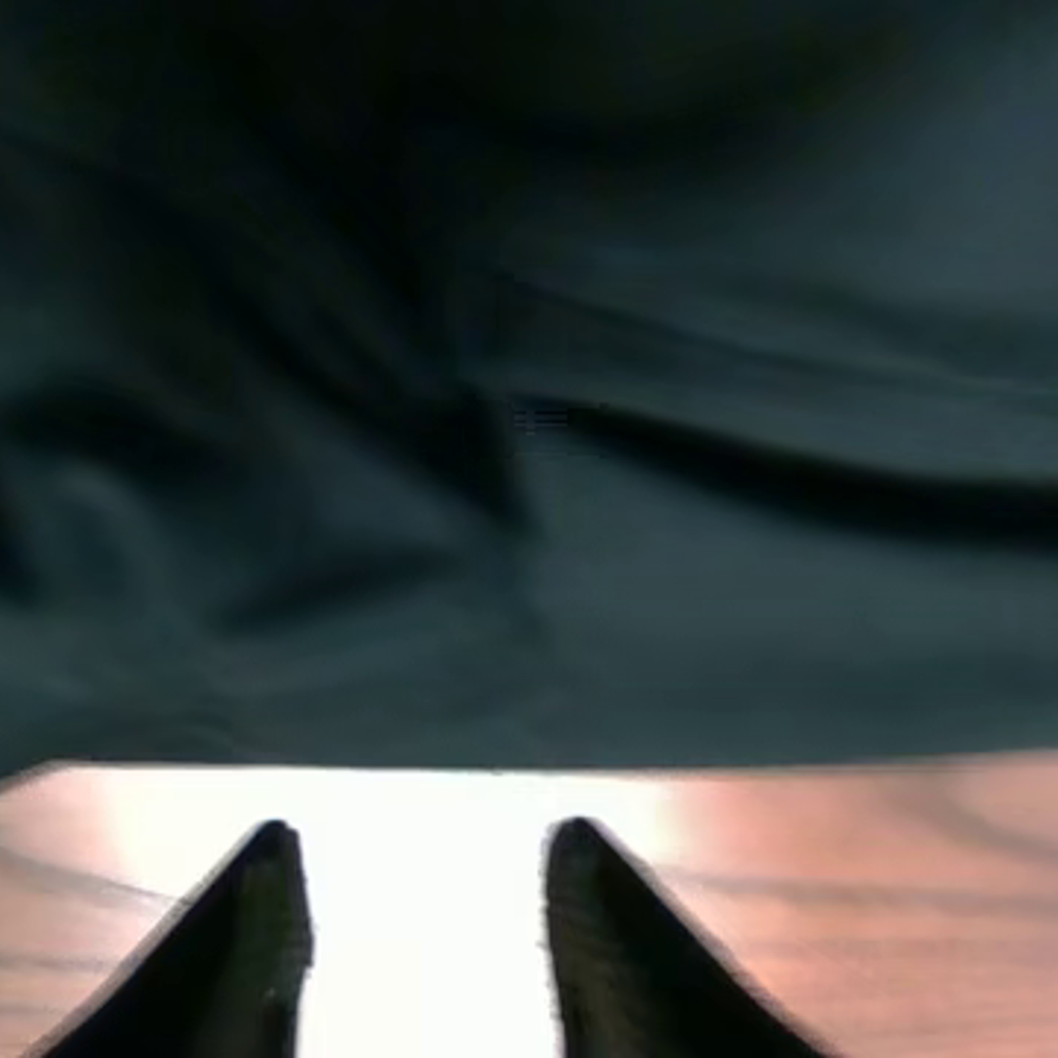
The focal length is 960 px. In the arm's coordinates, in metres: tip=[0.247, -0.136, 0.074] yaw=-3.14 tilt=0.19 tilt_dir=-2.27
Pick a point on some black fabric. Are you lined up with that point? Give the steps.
Black fabric: pixel (430, 407)
Spot straight below the gripper: (366, 572)
Error right in the image ≈ 0.011 m
Error up in the image ≈ 0.030 m
Image right, in the arm's axes = (cos(yaw), sin(yaw)) = (cos(-3.14), sin(-3.14)) = (-1.000, -0.002)
Image up, in the arm's axes = (-sin(yaw), cos(yaw)) = (0.002, -1.000)
Move = error right × image right + error up × image up = 0.011 × (-1.000, -0.002) + 0.030 × (0.002, -1.000) = (-0.011, -0.030) m
Target = tip + move = (0.247, -0.136) + (-0.011, -0.030) = (0.236, -0.166) m
Length of the move = √((-0.011)² + (-0.030)²) = 0.032 m
Lined up (within 0.02 m)? 0.032 ≥ 0.02, so no
